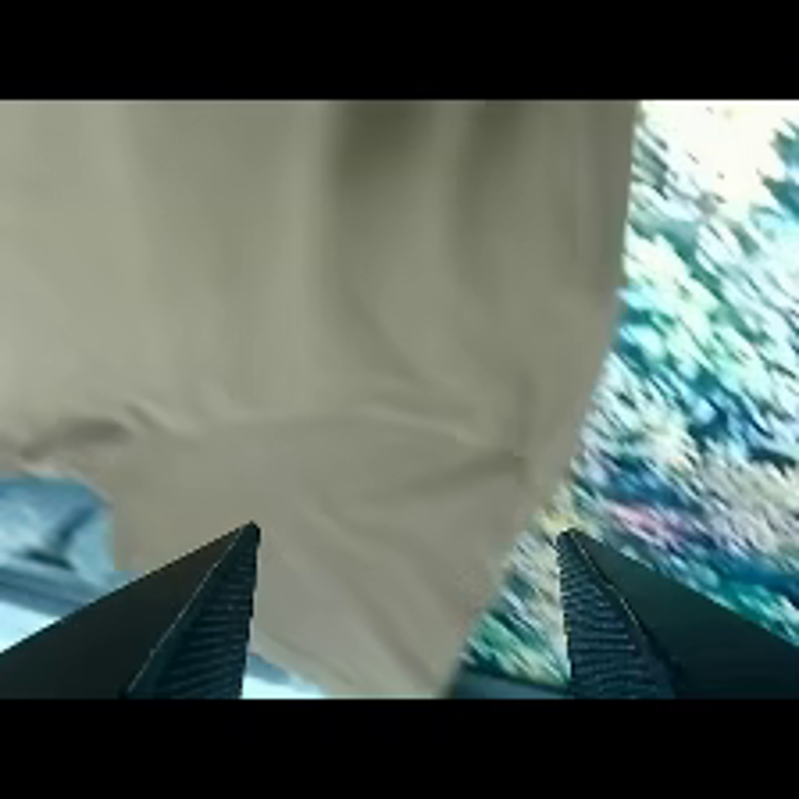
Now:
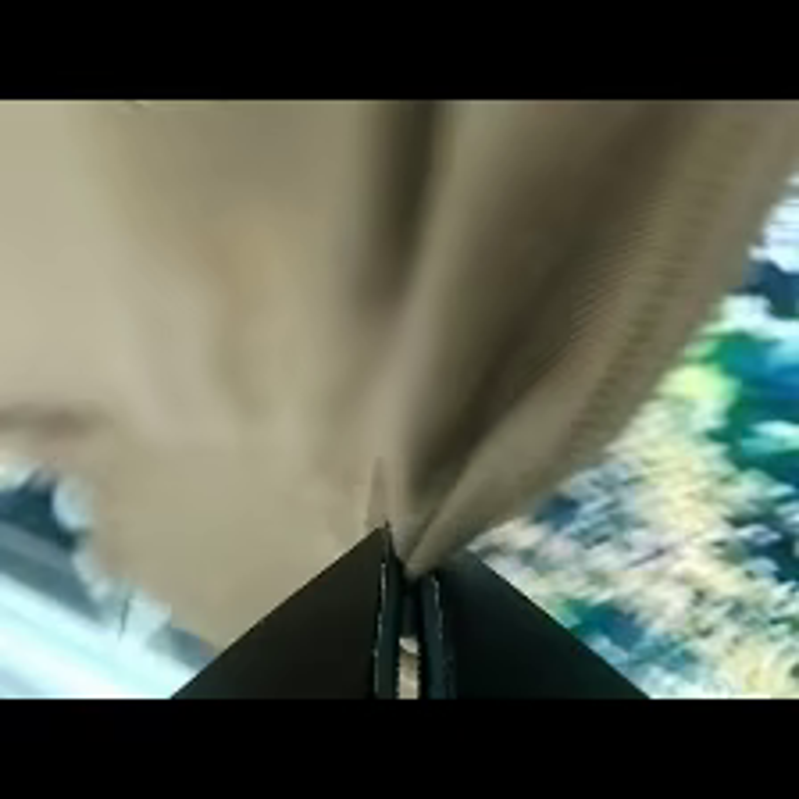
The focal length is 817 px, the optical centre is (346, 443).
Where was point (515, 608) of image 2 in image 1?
on the gripper
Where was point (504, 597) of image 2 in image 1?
on the gripper
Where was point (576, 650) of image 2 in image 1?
on the gripper
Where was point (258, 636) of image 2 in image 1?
on the gripper
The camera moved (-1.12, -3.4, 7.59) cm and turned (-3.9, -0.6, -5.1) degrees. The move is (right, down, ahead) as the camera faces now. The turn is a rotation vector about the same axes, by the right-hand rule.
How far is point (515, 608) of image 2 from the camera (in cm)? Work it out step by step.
Match in image 1: it moves with the camera, so can't triangulate
Estimated depth ≈ 13.1 cm
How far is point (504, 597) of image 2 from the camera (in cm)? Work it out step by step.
Match in image 1: it moves with the camera, so can't triangulate
Estimated depth ≈ 13.5 cm
